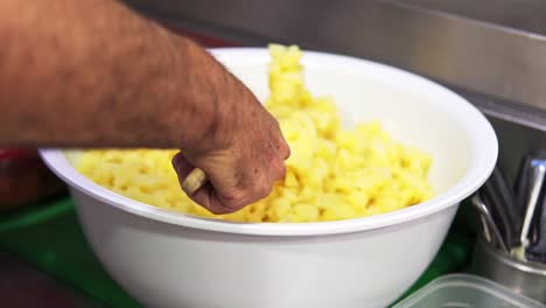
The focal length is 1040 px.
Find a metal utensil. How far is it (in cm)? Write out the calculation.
Position in the image: (501, 205)
Edges: (495, 167), (512, 244)
Span in pixels = sqrt((512 - 495)^2 + (244 - 167)^2) = 79 px
Real span: about 8.1 cm
Depth = focal length * real span / span in pixels = 1040 * 8.1 / 79 = 106.6 cm
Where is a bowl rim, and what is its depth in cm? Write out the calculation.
Position in the image: (315, 229)
Edges: (63, 180), (497, 145)
Span in pixels = sqrt((497 - 63)^2 + (180 - 145)^2) = 435 px
Real span: about 38.8 cm
Depth = focal length * real span / span in pixels = 1040 * 38.8 / 435 = 92.8 cm
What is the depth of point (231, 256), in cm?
88.7
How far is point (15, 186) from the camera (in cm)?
115.9
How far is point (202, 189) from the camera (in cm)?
85.3
